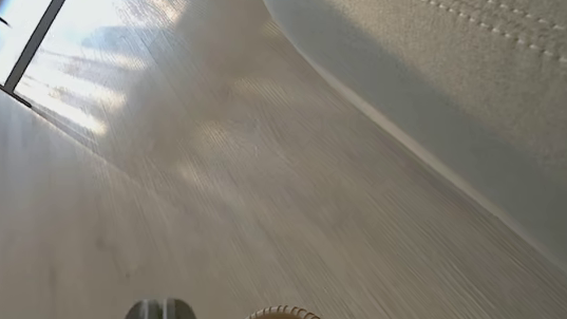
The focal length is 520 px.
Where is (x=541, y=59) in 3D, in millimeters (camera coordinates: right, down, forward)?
(92, -35, 225)

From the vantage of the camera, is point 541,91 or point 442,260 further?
point 442,260

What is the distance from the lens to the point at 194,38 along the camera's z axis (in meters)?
1.152

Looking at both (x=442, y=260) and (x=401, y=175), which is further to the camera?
(x=401, y=175)

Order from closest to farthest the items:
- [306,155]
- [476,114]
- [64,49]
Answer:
[476,114] → [306,155] → [64,49]

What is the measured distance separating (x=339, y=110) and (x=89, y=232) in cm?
60.6

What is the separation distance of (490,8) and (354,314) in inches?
16.12

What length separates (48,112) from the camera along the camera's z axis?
1597 millimetres

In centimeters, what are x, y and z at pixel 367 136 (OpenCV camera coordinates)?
(10.1, -2.6, 70.5)

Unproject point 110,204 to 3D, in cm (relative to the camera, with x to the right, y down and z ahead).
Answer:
(-35.8, 9.1, 104.9)

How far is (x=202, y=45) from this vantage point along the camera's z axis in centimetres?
111.8

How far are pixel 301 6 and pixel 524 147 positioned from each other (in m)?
0.207

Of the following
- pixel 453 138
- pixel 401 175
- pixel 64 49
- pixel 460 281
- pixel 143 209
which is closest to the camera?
pixel 453 138

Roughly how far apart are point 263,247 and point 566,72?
536mm

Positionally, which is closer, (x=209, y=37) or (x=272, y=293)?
(x=272, y=293)

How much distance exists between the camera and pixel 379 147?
2.246 ft

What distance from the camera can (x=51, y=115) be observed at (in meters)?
1.573

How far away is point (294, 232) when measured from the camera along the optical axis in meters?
0.697

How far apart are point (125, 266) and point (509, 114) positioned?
78.1 centimetres

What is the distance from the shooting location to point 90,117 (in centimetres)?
134.3

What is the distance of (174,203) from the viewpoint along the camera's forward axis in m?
0.903

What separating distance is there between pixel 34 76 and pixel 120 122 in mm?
917

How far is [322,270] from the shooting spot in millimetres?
637
